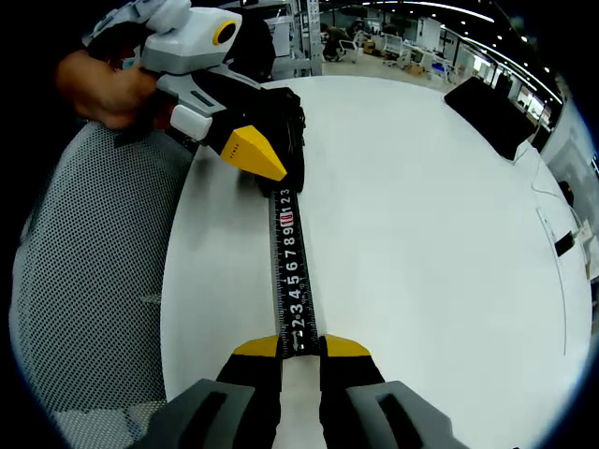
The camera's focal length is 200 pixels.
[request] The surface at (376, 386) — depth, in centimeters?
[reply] 5.2 centimeters.
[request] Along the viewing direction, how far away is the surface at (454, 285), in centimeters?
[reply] 13.3 centimeters.
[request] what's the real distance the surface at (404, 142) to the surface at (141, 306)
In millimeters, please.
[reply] 369 millimeters.
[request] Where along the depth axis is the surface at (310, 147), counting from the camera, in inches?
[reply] 8.6 inches.
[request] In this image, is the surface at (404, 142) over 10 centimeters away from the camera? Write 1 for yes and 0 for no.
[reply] 1
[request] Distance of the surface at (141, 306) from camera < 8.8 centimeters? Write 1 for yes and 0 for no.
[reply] 0
